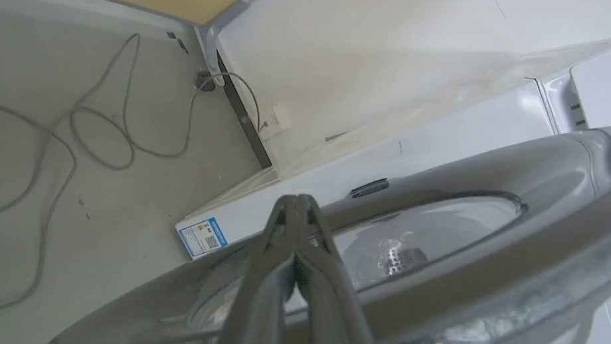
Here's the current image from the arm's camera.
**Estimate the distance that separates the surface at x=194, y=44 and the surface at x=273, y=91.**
302 millimetres.

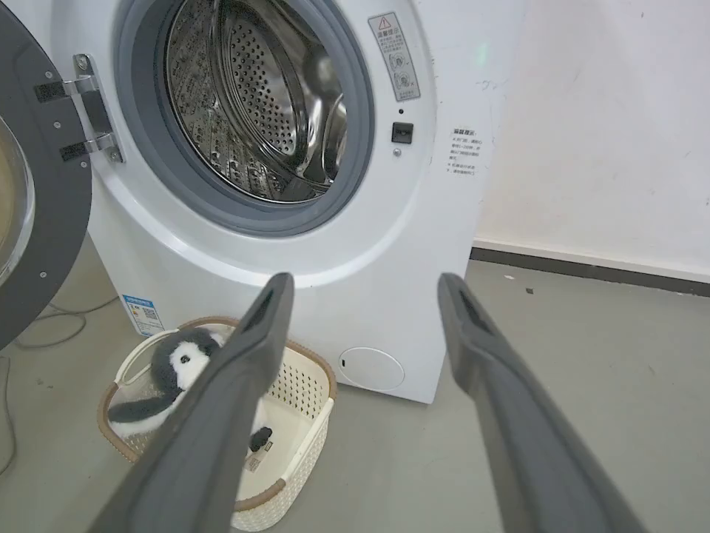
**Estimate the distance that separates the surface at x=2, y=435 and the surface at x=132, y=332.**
276 millimetres.

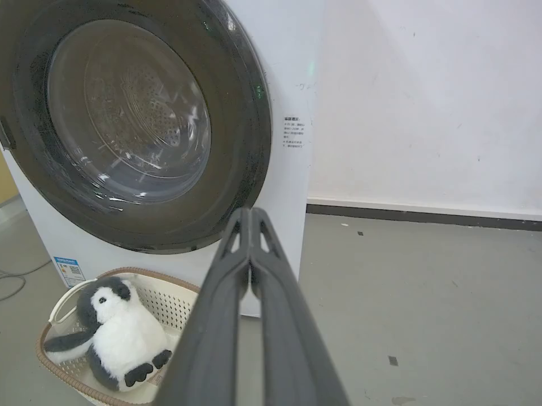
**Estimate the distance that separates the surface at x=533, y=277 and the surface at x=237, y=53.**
1017 millimetres.

